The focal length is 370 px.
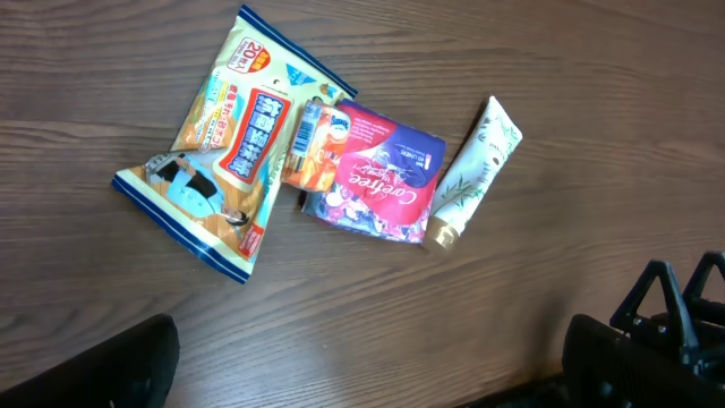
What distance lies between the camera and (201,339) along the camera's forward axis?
366 millimetres

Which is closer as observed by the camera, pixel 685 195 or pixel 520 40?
pixel 520 40

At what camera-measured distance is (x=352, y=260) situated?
0.426m

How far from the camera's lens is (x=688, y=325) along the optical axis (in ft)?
1.101

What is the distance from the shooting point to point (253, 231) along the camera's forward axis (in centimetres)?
32.1

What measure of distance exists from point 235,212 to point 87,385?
0.266 meters

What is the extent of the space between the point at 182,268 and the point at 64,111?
168mm

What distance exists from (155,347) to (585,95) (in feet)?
2.137

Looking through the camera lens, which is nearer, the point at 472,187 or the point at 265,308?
the point at 265,308

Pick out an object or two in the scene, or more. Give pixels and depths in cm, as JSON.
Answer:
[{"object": "purple pack", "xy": [380, 183], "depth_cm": 36.9}, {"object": "tube", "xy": [470, 175], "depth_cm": 44.4}, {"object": "snack bag", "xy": [221, 160], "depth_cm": 34.0}, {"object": "orange pack", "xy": [312, 149], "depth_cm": 31.1}]

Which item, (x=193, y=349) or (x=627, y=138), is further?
(x=627, y=138)

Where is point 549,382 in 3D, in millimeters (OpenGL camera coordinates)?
(280, -267, -548)

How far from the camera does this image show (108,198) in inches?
12.89

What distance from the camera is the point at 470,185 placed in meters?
0.436

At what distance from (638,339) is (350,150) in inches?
13.06

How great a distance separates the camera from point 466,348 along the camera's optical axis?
500 millimetres

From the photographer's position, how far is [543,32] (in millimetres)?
523

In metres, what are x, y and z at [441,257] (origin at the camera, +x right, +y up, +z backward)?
(0.100, -0.068, -0.474)
